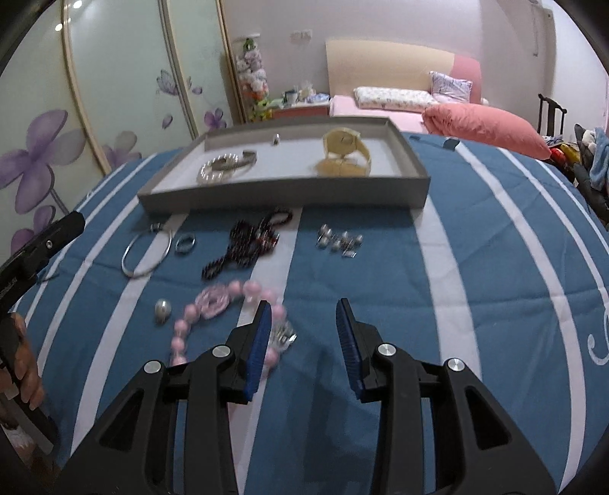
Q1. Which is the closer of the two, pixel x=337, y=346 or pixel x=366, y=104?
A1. pixel x=337, y=346

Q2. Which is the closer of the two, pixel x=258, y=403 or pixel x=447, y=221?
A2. pixel x=258, y=403

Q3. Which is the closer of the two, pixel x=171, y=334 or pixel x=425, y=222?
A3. pixel x=171, y=334

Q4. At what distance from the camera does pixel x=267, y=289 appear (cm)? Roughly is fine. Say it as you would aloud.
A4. sixteen centimetres

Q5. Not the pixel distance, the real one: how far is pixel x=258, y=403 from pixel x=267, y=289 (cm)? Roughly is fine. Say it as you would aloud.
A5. eight centimetres

